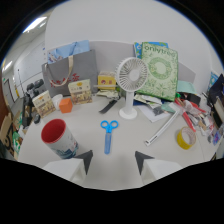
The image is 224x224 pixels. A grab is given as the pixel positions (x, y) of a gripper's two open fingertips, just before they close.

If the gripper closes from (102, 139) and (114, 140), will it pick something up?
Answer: Yes

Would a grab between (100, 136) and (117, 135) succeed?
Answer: Yes

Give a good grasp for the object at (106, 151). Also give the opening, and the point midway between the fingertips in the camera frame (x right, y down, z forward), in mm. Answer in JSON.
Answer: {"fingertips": [[98, 135], [119, 135]], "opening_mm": 64, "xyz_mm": [-10, 72, 266]}

